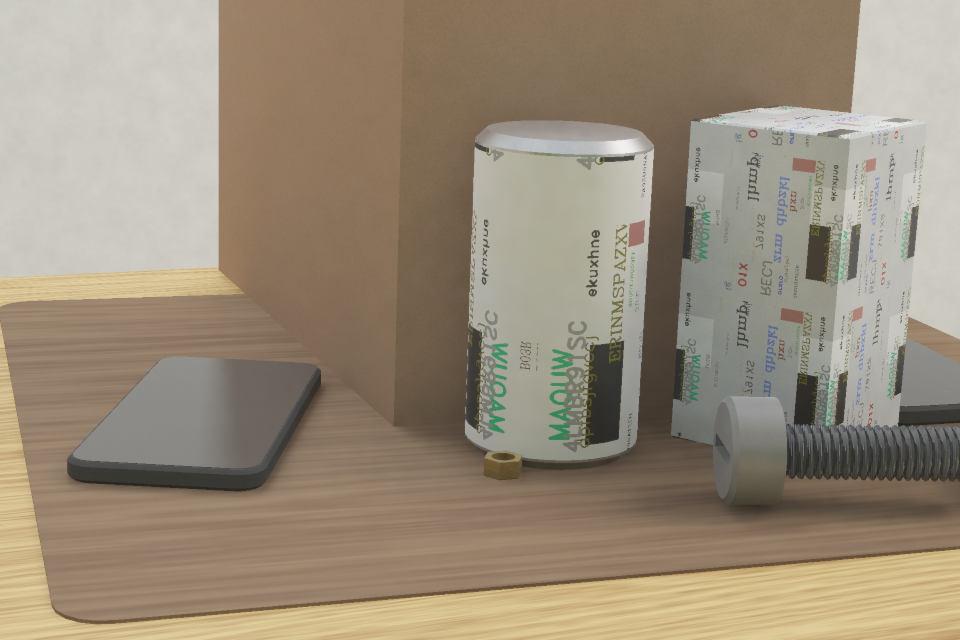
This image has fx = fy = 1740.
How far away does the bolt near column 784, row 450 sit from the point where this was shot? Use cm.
59.4 cm
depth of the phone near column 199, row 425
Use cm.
65.4 cm
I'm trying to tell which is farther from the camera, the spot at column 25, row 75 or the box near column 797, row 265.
the spot at column 25, row 75
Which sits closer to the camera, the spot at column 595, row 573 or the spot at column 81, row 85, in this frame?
the spot at column 595, row 573
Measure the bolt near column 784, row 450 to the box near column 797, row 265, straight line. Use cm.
8.2 cm
